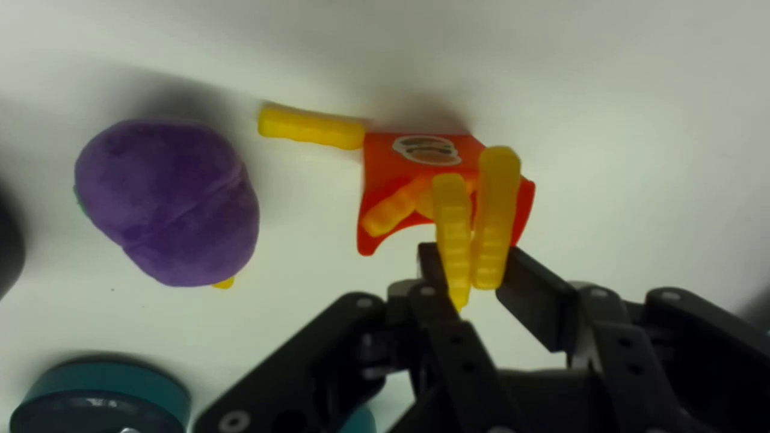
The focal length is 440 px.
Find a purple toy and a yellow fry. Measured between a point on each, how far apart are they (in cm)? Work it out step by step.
Purple toy: at (165, 201), depth ≈ 18.0 cm
Yellow fry: at (391, 209), depth ≈ 19.9 cm
Offset across the image ≈ 9.2 cm
Depth offset = 19.9 − 18.0 = 1.9 cm
Distance = √(offset across the image² + depth offset²) = √(9.2² + 1.9²) = 9.4 cm
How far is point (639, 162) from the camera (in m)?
0.27
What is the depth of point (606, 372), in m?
0.09
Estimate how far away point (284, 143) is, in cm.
23.4
